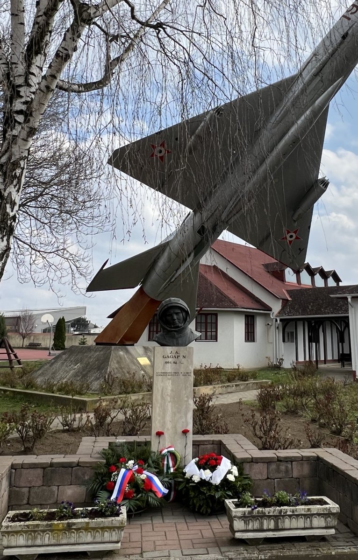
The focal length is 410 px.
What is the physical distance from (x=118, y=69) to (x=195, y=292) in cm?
801

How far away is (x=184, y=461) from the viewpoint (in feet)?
17.1

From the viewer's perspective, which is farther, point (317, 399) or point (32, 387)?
point (32, 387)

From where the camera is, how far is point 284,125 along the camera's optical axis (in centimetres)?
652

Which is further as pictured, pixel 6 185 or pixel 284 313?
pixel 284 313

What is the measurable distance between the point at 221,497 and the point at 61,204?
9161mm

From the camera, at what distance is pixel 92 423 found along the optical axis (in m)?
7.73

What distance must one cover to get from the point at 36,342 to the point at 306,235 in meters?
46.2

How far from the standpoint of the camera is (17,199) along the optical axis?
4.17 meters

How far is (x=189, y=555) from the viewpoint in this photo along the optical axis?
3656mm

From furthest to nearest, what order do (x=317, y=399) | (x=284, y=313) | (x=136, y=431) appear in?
(x=284, y=313) → (x=317, y=399) → (x=136, y=431)

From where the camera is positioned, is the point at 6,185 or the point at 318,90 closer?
the point at 6,185

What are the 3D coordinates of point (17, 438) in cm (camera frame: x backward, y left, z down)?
(-659, 262, 259)

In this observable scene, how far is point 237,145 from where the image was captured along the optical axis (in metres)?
3.76

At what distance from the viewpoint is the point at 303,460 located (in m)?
4.91

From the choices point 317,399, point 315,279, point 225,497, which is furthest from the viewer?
point 315,279

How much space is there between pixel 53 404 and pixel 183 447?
570 centimetres

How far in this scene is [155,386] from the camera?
528 cm

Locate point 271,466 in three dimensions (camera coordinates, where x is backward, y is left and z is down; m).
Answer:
(-4.88, -1.12, 2.25)

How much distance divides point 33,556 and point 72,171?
8646 millimetres

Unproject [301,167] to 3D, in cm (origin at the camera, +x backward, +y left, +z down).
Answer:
(-912, -275, -254)

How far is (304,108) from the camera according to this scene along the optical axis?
453 cm

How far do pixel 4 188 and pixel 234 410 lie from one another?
7.19 m
